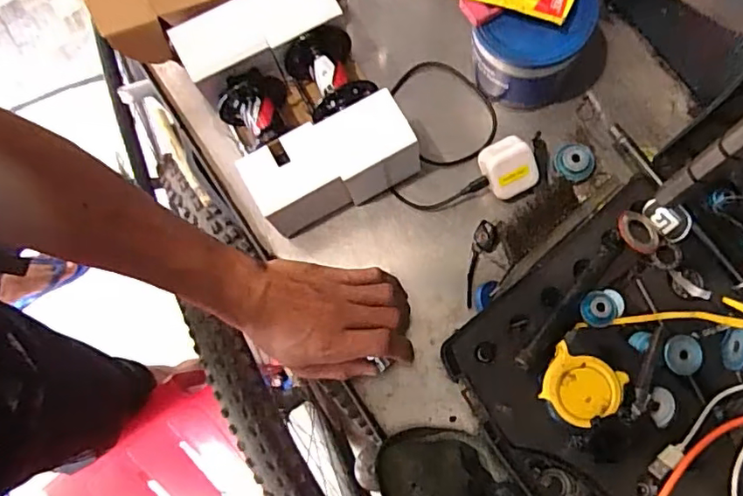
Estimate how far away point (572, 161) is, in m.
0.514
